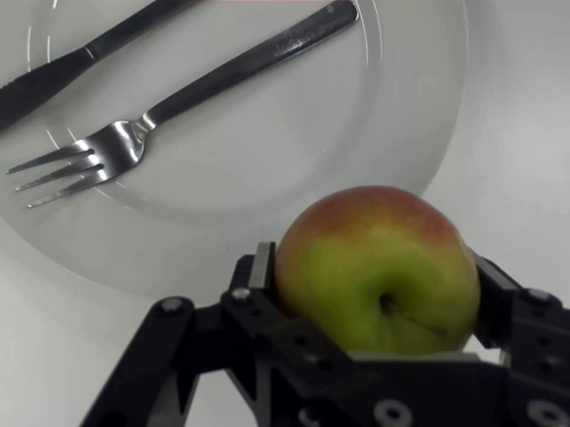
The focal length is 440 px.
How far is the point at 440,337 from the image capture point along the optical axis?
127 millimetres

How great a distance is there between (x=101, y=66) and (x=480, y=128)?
20.8 centimetres

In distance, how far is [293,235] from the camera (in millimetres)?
141

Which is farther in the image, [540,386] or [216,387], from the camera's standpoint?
[216,387]

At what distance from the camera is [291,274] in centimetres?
13.3

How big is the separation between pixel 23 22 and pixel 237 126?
4.80 inches

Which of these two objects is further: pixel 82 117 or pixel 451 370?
pixel 82 117

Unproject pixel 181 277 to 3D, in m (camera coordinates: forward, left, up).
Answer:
(0.231, 0.055, -0.034)

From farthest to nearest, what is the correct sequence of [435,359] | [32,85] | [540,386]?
[32,85] > [435,359] > [540,386]

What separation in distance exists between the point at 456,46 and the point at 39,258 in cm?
25.2

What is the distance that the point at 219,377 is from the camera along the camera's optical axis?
0.235m

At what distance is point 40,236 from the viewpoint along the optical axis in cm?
23.0

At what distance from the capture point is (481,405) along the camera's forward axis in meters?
0.088

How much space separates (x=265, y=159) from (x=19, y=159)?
12.9cm

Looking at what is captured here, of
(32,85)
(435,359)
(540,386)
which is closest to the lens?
(540,386)

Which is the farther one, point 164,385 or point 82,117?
point 82,117

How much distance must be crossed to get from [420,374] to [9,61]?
0.246 m

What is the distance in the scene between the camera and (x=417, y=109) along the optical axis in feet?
0.771

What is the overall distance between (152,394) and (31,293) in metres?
0.184

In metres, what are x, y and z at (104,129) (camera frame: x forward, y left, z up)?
(0.228, 0.094, 0.044)

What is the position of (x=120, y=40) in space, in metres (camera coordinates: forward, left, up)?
(0.229, 0.086, 0.091)

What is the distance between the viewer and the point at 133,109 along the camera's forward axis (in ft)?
0.764

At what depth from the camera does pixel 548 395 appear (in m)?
0.079
